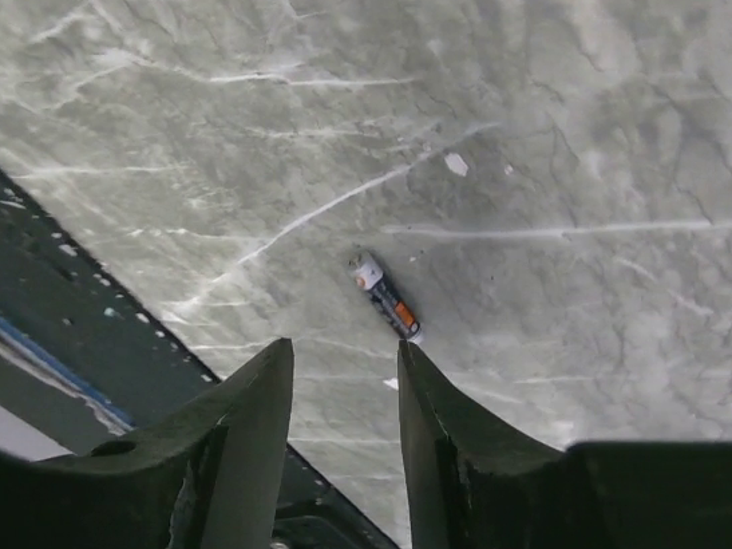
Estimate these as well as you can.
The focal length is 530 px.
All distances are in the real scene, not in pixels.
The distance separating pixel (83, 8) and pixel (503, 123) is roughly 12cm.
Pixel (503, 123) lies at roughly 15cm from the camera.
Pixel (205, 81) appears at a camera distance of 15cm.
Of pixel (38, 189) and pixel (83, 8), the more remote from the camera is pixel (38, 189).
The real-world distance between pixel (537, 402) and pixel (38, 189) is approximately 21cm.
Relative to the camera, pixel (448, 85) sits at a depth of 14cm.
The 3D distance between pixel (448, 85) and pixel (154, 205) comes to 10cm.
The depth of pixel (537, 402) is 23cm.
